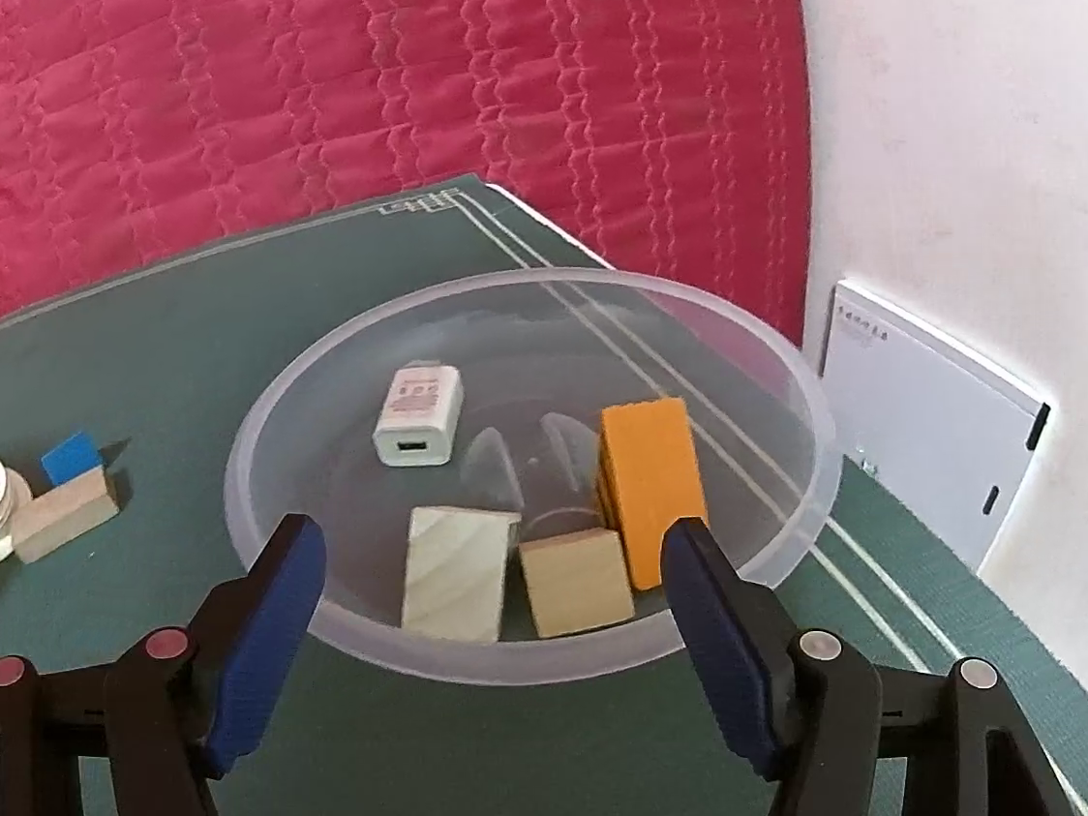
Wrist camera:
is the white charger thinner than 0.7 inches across no
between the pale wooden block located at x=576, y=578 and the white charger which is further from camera the white charger
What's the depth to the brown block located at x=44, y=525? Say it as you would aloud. eight inches
